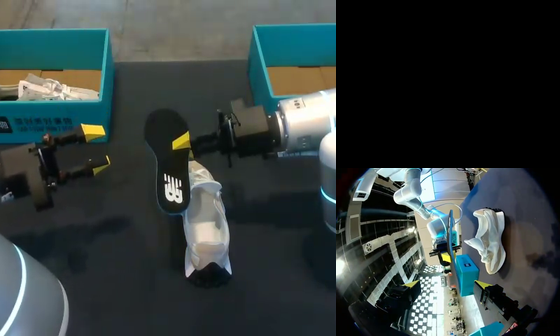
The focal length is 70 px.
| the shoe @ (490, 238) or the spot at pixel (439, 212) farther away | the spot at pixel (439, 212) |
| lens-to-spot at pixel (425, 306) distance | 531.2 cm |
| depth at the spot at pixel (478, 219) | 27.4 cm |
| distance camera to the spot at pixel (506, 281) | 22.1 cm |
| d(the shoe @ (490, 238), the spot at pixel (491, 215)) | 8.8 cm |
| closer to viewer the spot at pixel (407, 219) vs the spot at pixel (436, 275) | the spot at pixel (407, 219) |
